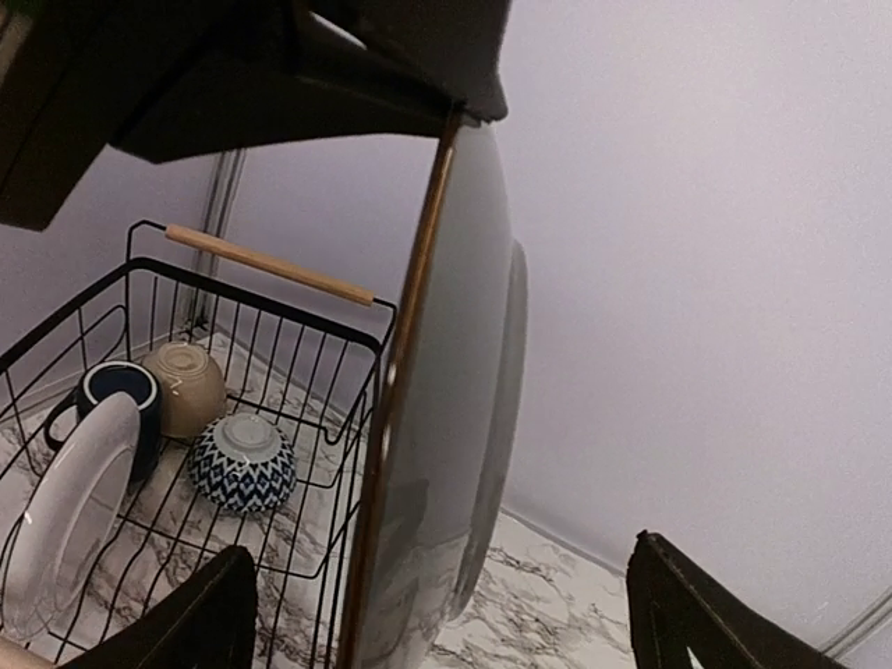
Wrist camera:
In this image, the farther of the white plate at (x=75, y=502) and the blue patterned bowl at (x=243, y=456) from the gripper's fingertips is the blue patterned bowl.
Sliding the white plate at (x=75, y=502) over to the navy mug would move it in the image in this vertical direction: up.
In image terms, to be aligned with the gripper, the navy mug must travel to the right.
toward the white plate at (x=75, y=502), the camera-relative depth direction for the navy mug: closer
